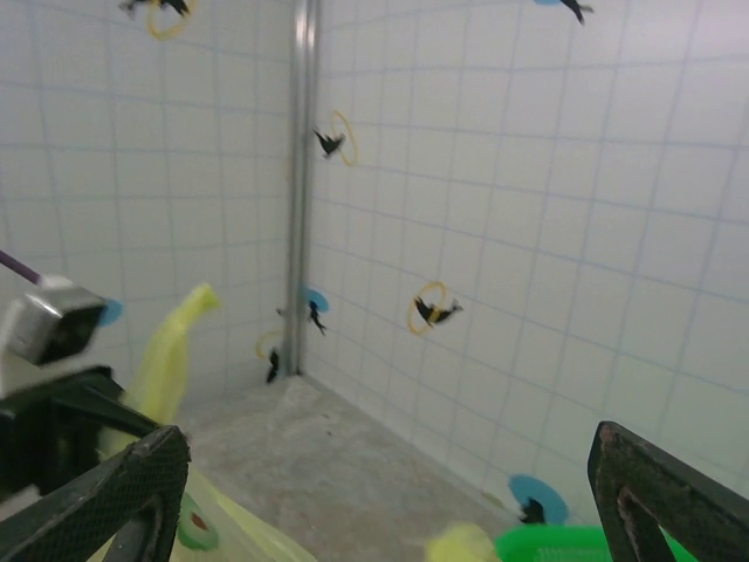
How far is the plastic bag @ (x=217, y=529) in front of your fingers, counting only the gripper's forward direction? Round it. ~13 cm
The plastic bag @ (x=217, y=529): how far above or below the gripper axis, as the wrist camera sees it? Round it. down: 21 cm
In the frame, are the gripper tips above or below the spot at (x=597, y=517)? above
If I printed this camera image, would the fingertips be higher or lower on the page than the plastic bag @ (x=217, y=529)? higher
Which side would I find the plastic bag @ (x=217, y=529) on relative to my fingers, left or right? left
